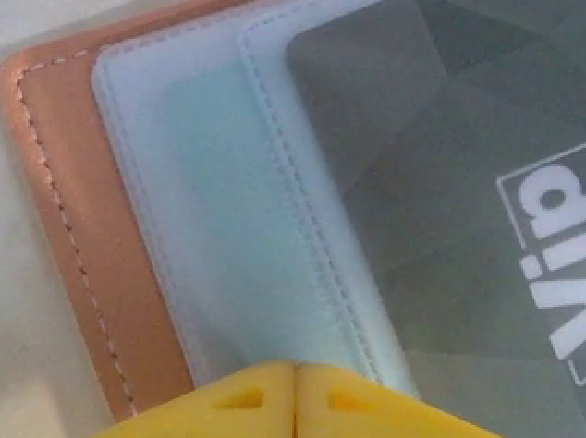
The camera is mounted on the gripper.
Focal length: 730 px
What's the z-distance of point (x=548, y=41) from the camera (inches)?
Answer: 3.8 inches.
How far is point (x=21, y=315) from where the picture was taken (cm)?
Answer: 9.5 centimeters.
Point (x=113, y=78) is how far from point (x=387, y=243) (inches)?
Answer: 1.7 inches.
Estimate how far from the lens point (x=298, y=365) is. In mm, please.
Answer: 92 millimeters.
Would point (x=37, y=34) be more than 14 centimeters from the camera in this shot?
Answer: Nope.
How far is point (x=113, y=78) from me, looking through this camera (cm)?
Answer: 9.4 centimeters.
